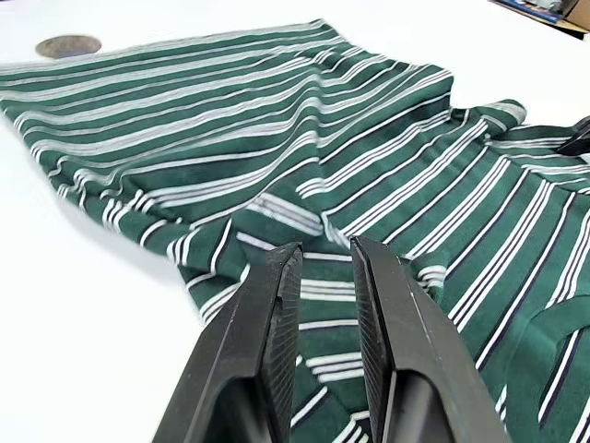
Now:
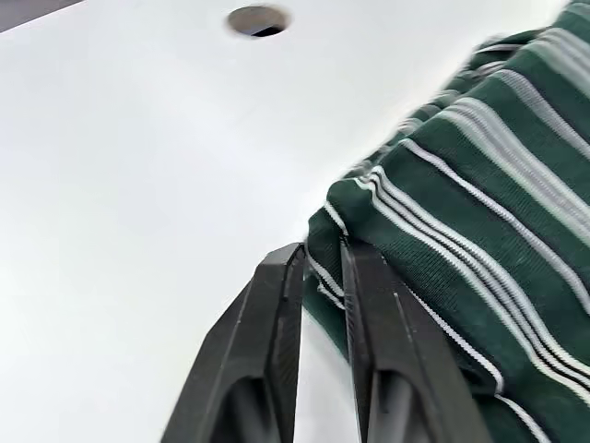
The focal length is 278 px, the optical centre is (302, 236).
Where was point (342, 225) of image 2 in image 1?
moved
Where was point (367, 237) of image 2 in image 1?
moved
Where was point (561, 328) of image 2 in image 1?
moved
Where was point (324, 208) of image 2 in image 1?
moved
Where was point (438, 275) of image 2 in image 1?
moved
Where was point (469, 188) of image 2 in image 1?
moved
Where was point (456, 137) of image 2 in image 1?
moved
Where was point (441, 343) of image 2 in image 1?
on the gripper
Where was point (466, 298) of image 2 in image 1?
moved
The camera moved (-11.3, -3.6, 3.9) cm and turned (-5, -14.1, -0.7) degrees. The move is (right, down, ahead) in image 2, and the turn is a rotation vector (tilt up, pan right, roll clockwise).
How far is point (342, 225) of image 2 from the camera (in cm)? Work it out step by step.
Same point in image 1: it moved, so can't triangulate
Depth ≈ 9.3 cm
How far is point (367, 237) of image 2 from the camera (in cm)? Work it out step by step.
Same point in image 1: it moved, so can't triangulate
Depth ≈ 9.2 cm
